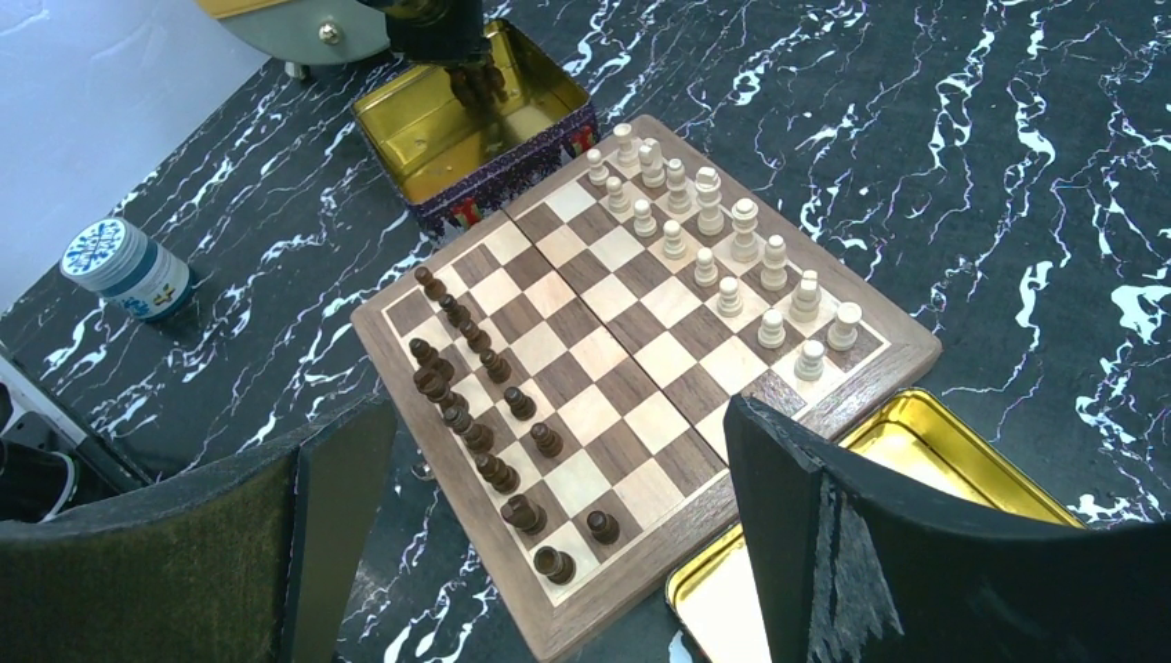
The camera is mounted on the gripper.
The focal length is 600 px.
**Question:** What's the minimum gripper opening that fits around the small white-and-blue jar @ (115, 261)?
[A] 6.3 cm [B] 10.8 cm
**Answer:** A

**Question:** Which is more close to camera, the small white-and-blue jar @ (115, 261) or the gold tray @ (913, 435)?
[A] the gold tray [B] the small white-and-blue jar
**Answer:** A

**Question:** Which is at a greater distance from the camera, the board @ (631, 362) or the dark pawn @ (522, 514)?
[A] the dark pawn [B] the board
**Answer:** B

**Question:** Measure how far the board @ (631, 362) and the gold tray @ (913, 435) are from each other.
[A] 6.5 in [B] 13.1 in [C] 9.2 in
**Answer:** A

